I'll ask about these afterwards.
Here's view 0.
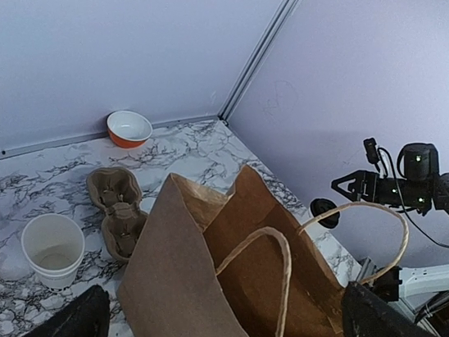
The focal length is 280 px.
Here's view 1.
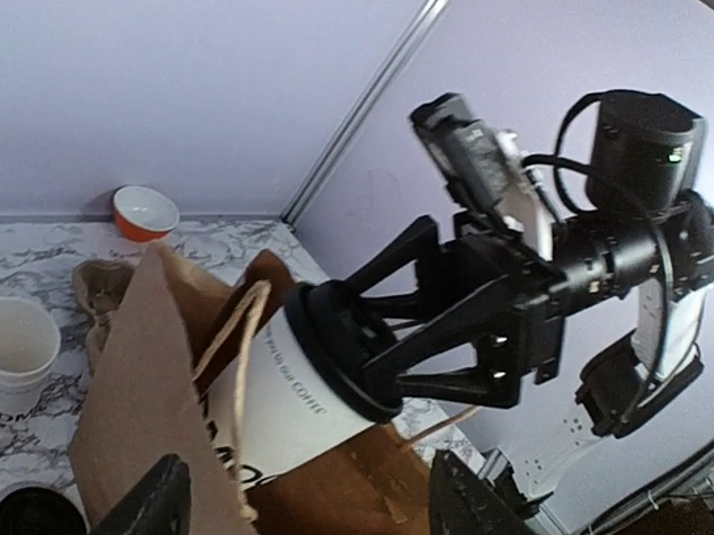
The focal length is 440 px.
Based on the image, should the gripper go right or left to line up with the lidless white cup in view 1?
left
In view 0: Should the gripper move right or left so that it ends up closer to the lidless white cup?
left
